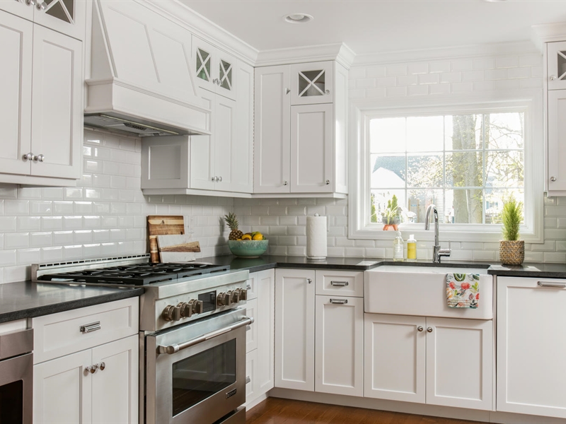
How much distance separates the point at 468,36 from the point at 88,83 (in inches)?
98.0

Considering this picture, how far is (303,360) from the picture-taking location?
11.8ft

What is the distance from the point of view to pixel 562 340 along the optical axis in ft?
10.1

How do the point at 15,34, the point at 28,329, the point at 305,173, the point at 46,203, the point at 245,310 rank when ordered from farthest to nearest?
the point at 305,173 → the point at 245,310 → the point at 46,203 → the point at 15,34 → the point at 28,329

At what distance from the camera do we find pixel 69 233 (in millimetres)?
2826

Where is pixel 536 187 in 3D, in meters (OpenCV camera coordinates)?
(1.74, -0.17, 3.70)

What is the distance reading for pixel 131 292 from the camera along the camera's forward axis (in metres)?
2.30

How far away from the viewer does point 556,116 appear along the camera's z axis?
339 centimetres

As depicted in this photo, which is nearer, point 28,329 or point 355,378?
point 28,329

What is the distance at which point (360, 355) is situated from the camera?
344 centimetres

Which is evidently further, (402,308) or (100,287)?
(402,308)

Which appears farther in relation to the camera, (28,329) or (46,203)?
(46,203)

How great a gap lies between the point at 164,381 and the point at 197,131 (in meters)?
1.36

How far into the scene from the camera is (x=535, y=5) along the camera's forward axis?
308 centimetres

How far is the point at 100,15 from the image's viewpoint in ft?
8.41

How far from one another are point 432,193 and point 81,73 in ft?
8.59

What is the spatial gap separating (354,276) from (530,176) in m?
1.47

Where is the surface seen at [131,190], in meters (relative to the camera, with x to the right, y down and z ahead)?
(-0.91, -0.13, 3.27)

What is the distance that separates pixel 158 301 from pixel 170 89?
45.6 inches

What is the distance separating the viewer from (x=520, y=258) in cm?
352

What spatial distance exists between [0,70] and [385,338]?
2528 millimetres

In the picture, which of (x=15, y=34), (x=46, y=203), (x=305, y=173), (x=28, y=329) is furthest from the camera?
(x=305, y=173)

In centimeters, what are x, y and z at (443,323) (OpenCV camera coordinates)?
(97, 67, 326)
